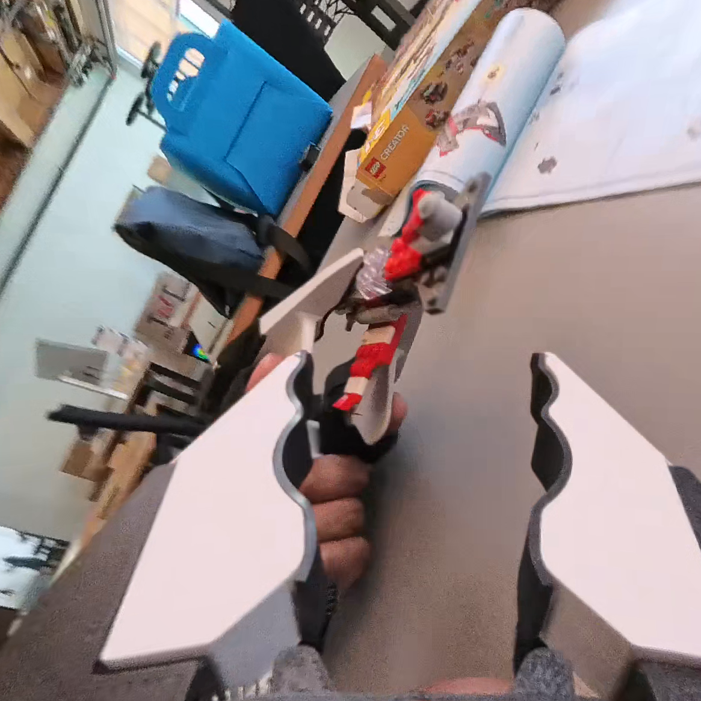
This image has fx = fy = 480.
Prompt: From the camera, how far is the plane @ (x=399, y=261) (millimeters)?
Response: 171 millimeters

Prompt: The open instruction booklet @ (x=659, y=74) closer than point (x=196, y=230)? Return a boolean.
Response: true

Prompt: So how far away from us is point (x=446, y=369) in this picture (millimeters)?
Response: 275 millimeters

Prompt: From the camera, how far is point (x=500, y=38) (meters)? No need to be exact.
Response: 0.33 meters

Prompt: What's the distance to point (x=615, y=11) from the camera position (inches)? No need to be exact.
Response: 12 inches

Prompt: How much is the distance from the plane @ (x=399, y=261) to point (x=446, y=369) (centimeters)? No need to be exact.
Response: 12 centimeters

